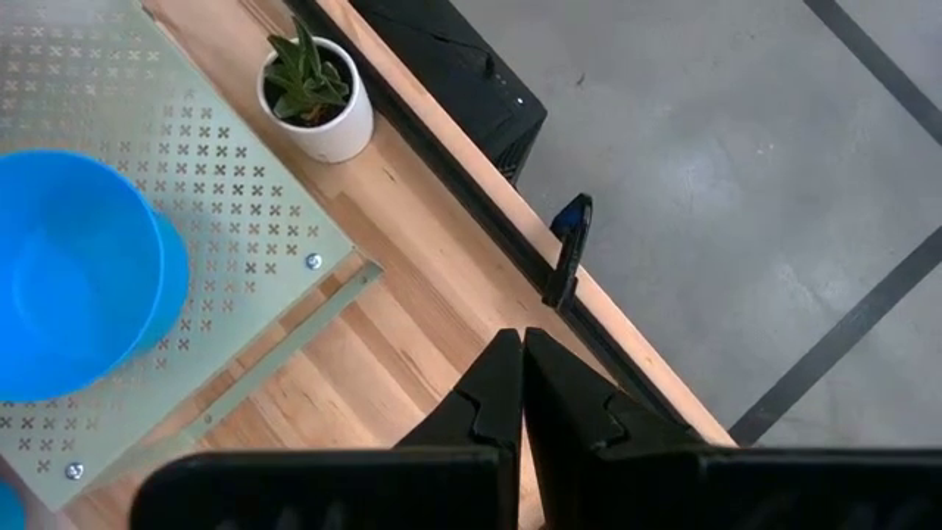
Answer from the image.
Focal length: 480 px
**Would swinging the camera left bring the blue bowl seen at (93,251) closer to the middle of the image?
A: no B: yes**
B

**Between the blue bowl seen at (93,251) and the image centre, which has the smaller pixel x-coordinate, the centre or the object?
A: the object B: the centre**
A

